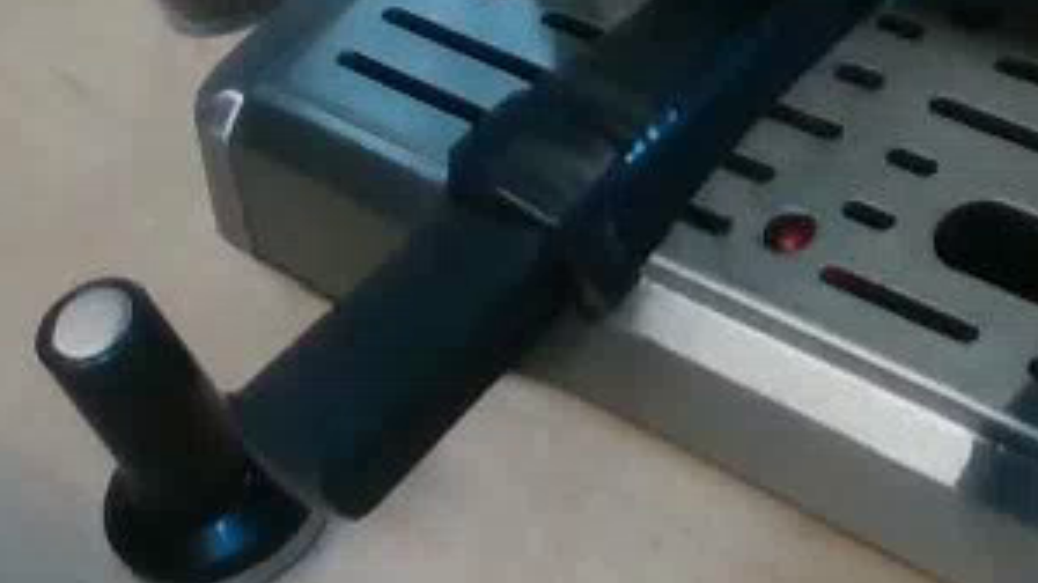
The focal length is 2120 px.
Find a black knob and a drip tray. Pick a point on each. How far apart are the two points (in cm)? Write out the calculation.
Black knob: at (154, 421), depth ≈ 44.6 cm
Drip tray: at (1022, 438), depth ≈ 39.0 cm
Offset in the image plane ≈ 17.5 cm
Depth offset = 44.6 − 39.0 = 5.6 cm
Distance = √(offset in the image plane² + depth offset²) = √(17.5² + 5.6²) = 18.4 cm
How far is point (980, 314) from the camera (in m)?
0.410
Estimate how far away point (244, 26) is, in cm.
60.0
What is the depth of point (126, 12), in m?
0.615
